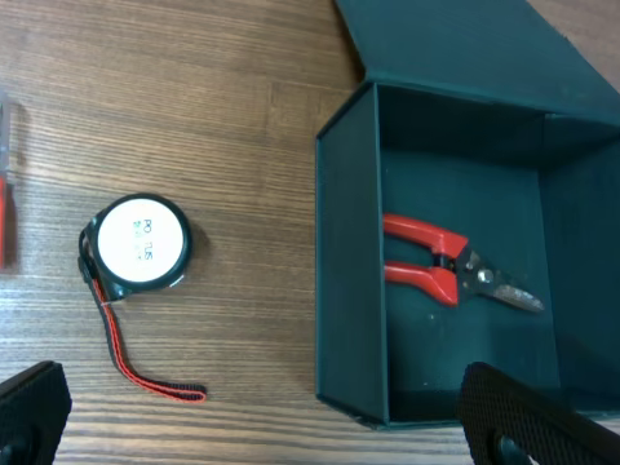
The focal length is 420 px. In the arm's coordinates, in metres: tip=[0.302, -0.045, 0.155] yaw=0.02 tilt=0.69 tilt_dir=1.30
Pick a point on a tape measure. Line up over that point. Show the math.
Tape measure: pixel (134, 238)
Where the gripper would land: (200, 342)
Gap right in the picture ≈ -0.040 m
Gap up in the picture ≈ 0.056 m
Picture right, in the arm's axes = (cos(yaw), sin(yaw)) = (cos(0.02), sin(0.02)) = (1.000, 0.020)
Picture up, in the arm's axes = (-sin(yaw), cos(yaw)) = (-0.020, 1.000)
Move = gap right × picture right + gap up × picture up = -0.040 × (1.000, 0.020) + 0.056 × (-0.020, 1.000) = (-0.041, 0.055) m
New position = tip + move = (0.302, -0.045) + (-0.041, 0.055) = (0.261, 0.010) m
Length of the move = √((-0.041)² + 0.055²) = 0.069 m
Lined up before the move (within 0.02 m)? 0.069 ≥ 0.02, so no
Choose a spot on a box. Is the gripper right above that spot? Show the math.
Box: pixel (479, 140)
Where the gripper would land: (200, 342)
Gap right in the picture ≈ 0.186 m
Gap up in the picture ≈ 0.139 m
Picture right, in the arm's axes = (cos(yaw), sin(yaw)) = (cos(0.02), sin(0.02)) = (1.000, 0.020)
Picture up, in the arm's axes = (-sin(yaw), cos(yaw)) = (-0.020, 1.000)
Move = gap right × picture right + gap up × picture up = 0.186 × (1.000, 0.020) + 0.139 × (-0.020, 1.000) = (0.183, 0.143) m
New position = tip + move = (0.302, -0.045) + (0.183, 0.143) = (0.485, 0.098) m
Length of the move = √(0.183² + 0.143²) = 0.232 m
Lined up (within 0.02 m)? 0.232 ≥ 0.02, so no
